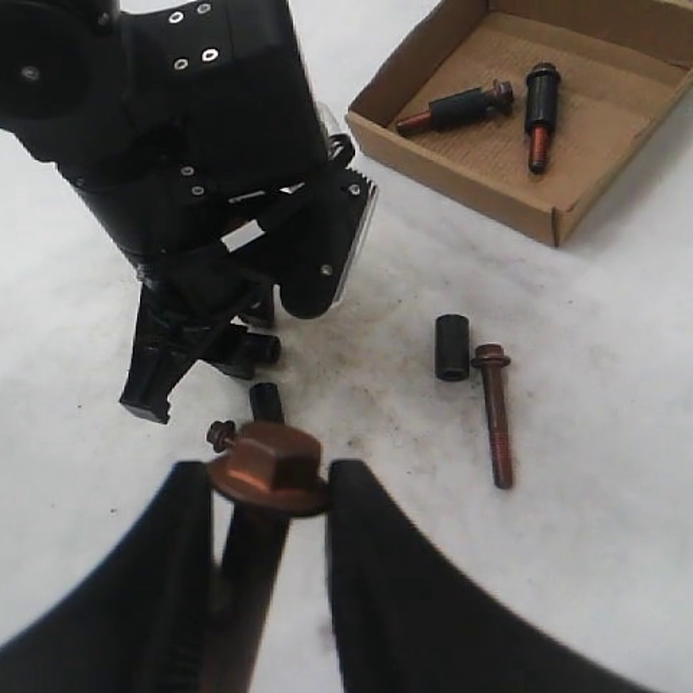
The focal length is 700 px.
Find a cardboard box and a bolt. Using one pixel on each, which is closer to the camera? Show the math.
Cardboard box: at (631, 57), depth ≈ 44.5 cm
Bolt: at (490, 360), depth ≈ 38.0 cm
Compare the depths: 38.0 < 44.5
Closer: bolt
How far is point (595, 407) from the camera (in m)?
0.363
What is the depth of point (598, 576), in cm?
33.0
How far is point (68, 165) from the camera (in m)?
0.274
